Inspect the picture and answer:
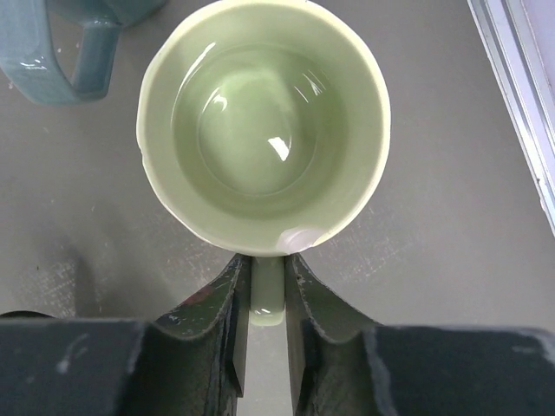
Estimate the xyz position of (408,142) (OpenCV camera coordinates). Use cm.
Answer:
(8.2, -4.3, 21.2)

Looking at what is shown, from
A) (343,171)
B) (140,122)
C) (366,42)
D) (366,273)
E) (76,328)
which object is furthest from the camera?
(366,273)

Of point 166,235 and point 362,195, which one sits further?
point 166,235

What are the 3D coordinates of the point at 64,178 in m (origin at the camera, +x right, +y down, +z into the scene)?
(-0.124, -0.019, 0.195)

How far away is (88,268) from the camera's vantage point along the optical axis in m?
0.21

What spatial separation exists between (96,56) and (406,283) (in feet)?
0.71

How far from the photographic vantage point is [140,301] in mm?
214

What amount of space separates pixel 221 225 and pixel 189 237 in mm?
88

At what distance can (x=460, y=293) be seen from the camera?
23.6 cm

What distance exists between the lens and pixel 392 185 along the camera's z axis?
0.708ft

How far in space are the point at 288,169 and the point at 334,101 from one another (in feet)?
0.17

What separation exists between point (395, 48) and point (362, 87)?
0.336 feet

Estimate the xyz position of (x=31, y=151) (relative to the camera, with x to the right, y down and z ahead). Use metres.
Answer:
(-0.140, -0.034, 0.191)

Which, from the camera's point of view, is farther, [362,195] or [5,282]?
[5,282]

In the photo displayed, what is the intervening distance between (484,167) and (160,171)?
20.4cm

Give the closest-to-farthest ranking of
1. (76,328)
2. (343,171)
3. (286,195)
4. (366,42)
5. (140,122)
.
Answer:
(76,328) < (140,122) < (343,171) < (286,195) < (366,42)

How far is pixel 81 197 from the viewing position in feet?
0.65

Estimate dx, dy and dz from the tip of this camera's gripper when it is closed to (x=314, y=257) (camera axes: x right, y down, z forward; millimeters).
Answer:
(28, 10, 71)

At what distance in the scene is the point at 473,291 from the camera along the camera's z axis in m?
0.24

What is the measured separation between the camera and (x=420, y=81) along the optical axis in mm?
205

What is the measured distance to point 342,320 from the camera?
7.6 centimetres

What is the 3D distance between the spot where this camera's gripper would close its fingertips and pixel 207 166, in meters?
0.07

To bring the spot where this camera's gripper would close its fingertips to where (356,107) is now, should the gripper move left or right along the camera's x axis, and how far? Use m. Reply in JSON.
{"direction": "right", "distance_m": 0.034}

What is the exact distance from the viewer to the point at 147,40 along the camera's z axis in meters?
0.19

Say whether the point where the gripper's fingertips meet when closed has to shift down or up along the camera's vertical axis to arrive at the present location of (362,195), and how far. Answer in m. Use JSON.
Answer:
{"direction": "up", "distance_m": 0.026}

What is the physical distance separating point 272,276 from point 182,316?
6.0 centimetres
